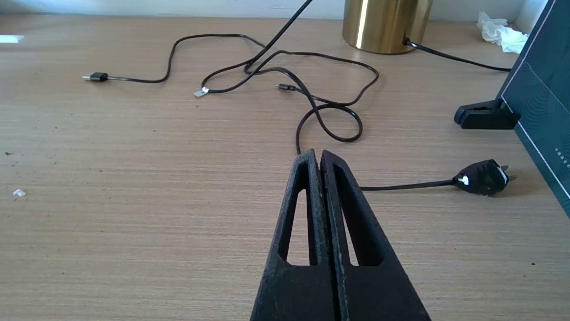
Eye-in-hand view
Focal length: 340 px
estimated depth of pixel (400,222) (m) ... 0.293
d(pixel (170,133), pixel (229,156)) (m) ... 0.078
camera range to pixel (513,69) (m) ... 0.385
